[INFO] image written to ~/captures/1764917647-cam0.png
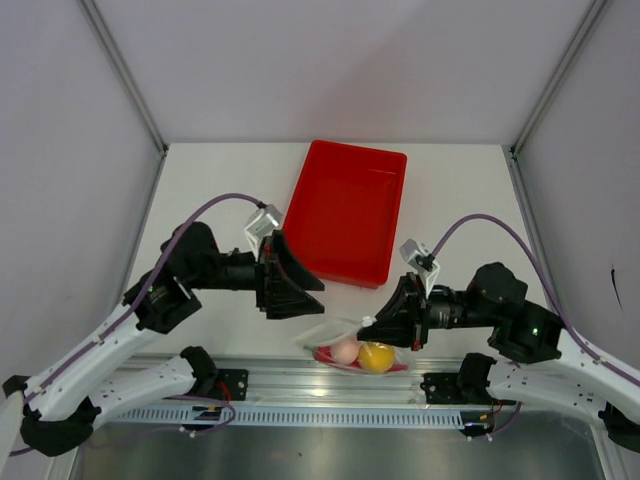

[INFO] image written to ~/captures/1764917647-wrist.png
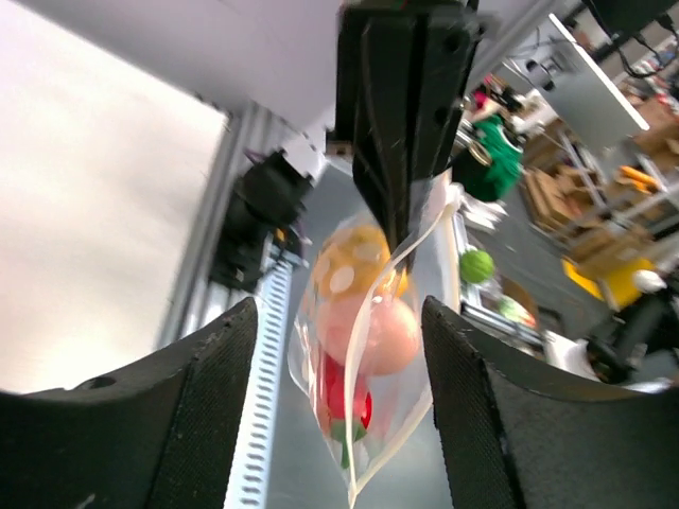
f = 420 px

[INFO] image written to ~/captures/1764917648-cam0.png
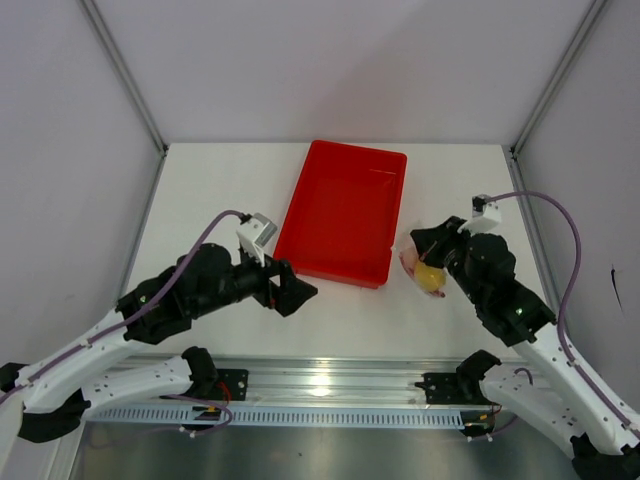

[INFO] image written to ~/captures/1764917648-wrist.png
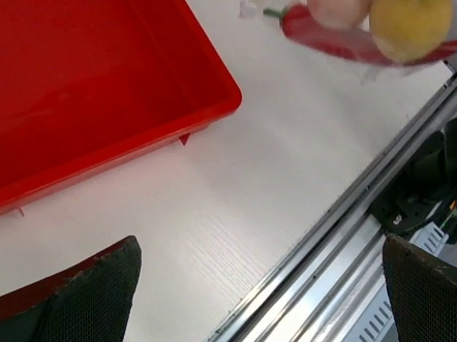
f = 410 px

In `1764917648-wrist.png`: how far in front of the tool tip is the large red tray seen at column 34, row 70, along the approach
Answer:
289 mm
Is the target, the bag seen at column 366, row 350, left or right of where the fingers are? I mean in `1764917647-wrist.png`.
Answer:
right
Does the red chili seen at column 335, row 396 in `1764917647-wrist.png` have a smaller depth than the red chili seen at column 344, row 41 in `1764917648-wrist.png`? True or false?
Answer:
true
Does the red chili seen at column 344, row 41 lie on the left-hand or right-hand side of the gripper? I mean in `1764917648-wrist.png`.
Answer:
right
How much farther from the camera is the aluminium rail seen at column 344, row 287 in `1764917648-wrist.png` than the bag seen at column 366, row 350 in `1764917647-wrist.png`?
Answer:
270 mm
